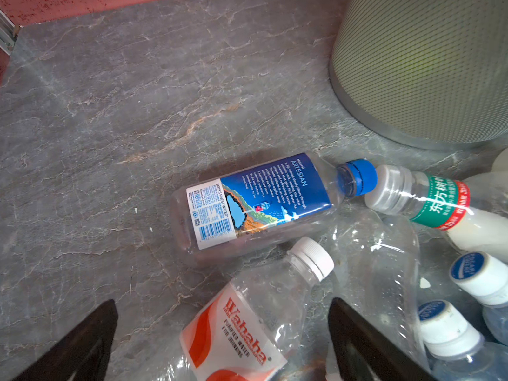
In the image, the sideways direction away from the blue-labelled bottle near <471, 359> for the gripper is left.
In this picture, the blue-capped bottle near <242, 212> is positioned, with respect to the blue-labelled bottle near <471, 359>, to the left.
The blue-labelled bottle near <471, 359>, when compared with the red-white label near <227, 345> in the photo, sits on the right.
